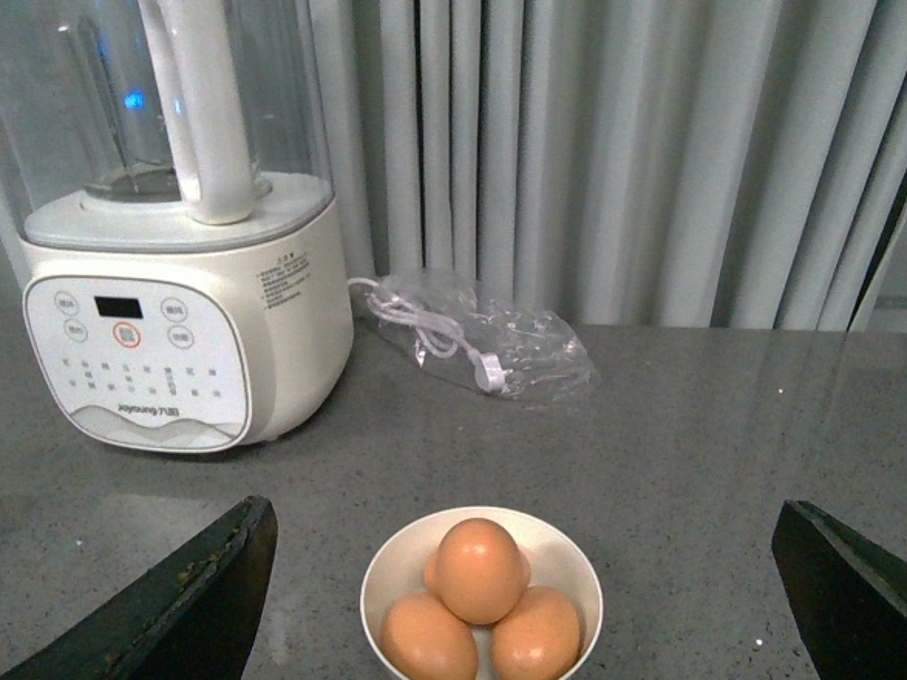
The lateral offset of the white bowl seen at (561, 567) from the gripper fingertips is 4cm to the right.
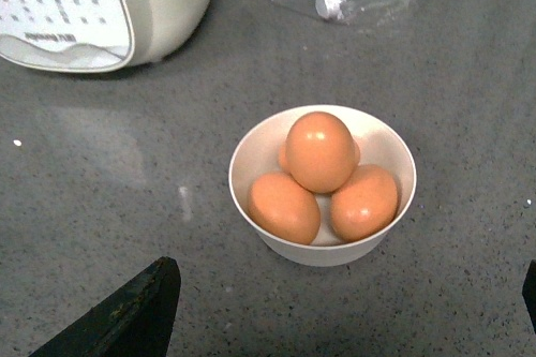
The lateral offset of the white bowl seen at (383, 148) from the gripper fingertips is 4cm to the right.
